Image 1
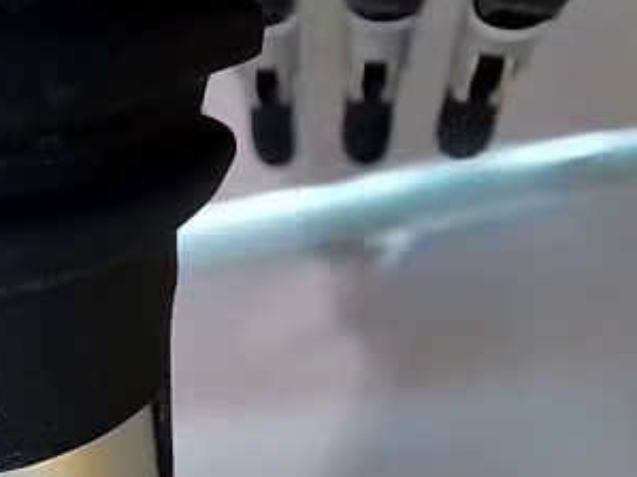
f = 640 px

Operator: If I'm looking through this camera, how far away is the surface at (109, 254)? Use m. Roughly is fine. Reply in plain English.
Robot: Its depth is about 0.06m.
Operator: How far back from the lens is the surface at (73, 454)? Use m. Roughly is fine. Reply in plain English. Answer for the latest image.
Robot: About 0.07m from the camera.
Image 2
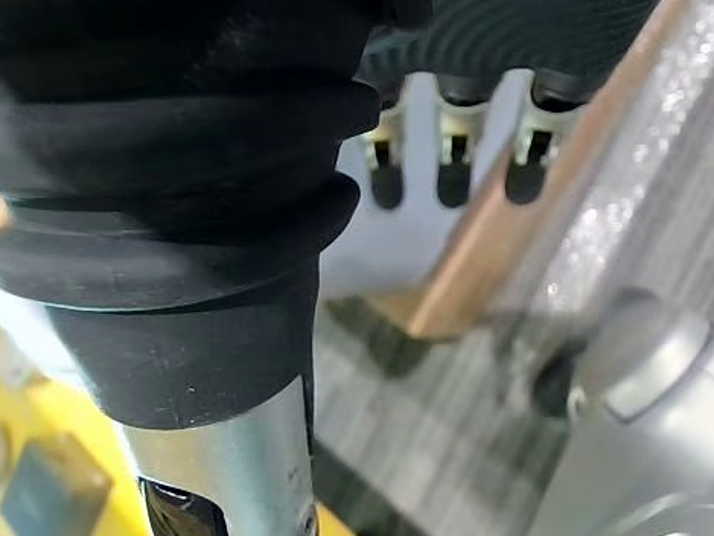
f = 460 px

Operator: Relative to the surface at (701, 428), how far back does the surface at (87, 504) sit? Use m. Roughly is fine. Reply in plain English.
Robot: About 0.38m further away.
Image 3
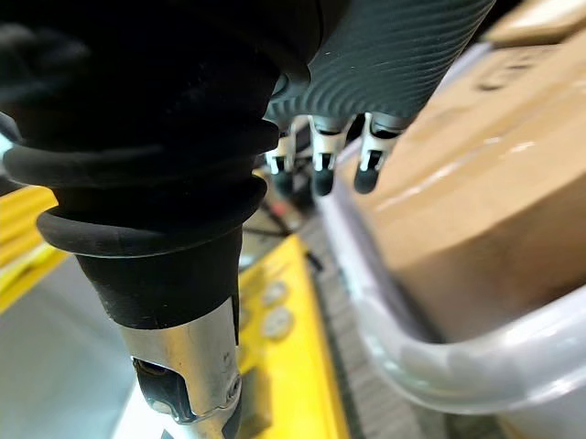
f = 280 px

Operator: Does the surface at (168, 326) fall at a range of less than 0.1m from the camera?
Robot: yes
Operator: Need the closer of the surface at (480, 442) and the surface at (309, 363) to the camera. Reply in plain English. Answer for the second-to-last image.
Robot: The surface at (309, 363) is closer to the camera.
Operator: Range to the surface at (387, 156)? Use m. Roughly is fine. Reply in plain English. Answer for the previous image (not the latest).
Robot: About 0.17m from the camera.
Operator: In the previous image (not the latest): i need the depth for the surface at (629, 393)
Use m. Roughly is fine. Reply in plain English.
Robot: Maybe 0.22m.
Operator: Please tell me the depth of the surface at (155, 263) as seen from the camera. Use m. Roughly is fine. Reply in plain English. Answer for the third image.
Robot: 0.06m from the camera.
